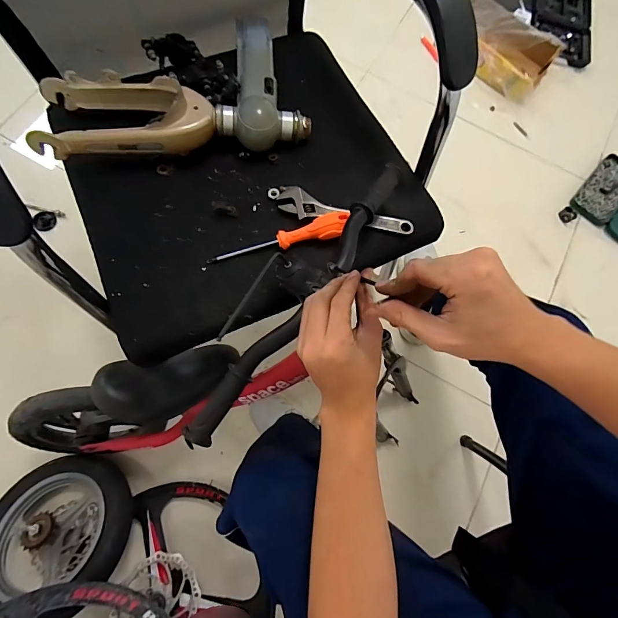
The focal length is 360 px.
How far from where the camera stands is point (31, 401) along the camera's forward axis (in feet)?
2.026

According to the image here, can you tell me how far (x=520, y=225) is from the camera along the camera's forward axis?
3.561ft

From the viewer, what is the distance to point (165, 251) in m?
0.483

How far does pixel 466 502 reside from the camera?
856mm

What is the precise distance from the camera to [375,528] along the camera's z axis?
0.324 metres

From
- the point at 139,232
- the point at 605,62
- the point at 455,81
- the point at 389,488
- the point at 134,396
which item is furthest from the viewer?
the point at 605,62

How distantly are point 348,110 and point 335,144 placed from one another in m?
0.069

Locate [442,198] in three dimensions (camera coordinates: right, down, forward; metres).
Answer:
(0.404, -0.334, 1.098)

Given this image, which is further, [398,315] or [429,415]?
[429,415]

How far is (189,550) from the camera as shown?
2.688ft

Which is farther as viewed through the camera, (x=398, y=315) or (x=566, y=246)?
(x=566, y=246)

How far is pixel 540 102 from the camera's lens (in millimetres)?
1229

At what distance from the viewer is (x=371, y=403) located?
0.334 m

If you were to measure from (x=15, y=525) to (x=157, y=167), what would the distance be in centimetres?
77.6

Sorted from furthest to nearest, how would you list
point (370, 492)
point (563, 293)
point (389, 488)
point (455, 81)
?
1. point (563, 293)
2. point (389, 488)
3. point (455, 81)
4. point (370, 492)

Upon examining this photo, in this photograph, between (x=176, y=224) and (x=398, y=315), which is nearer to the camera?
(x=398, y=315)

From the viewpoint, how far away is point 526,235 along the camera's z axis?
1.082 meters

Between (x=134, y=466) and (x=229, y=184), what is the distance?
0.700m

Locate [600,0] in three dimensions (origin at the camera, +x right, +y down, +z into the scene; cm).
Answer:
(104.8, -111.0, 130.3)

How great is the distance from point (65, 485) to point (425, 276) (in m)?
0.941

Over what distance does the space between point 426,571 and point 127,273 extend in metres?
0.500

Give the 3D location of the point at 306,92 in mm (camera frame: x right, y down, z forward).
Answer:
(-4, -344, 575)

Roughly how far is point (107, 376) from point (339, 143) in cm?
51.7
